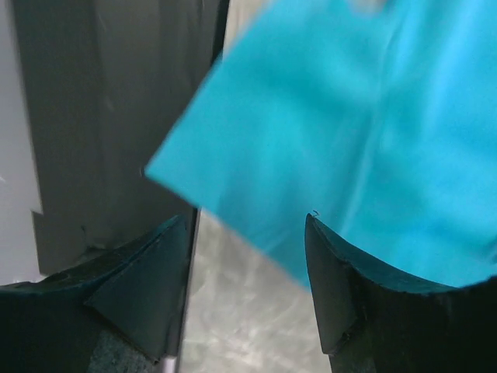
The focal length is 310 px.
Relative to the end effector, the dark rail at column 116, row 116 falls on the left.
The approach-axis offset between the TCP and the dark rail at column 116, row 116 is 6.5 centimetres.
